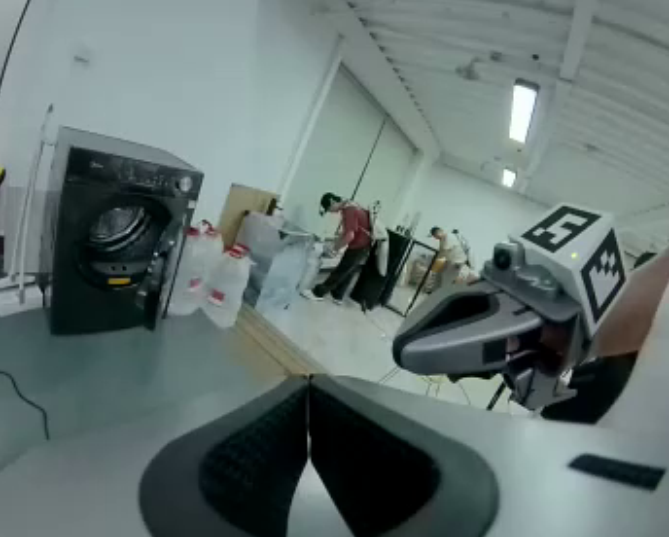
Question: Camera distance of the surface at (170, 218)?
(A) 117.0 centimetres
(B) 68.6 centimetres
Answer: (A) 117.0 centimetres

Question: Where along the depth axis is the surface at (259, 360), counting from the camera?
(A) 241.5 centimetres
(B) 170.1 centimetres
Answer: (B) 170.1 centimetres

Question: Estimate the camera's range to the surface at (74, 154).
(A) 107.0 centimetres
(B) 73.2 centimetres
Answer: (B) 73.2 centimetres

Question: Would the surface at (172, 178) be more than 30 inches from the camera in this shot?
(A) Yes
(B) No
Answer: (A) Yes

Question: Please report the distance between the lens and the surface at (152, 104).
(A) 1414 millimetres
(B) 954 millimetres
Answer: (A) 1414 millimetres

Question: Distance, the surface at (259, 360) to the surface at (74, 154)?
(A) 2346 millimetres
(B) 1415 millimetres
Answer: (B) 1415 millimetres

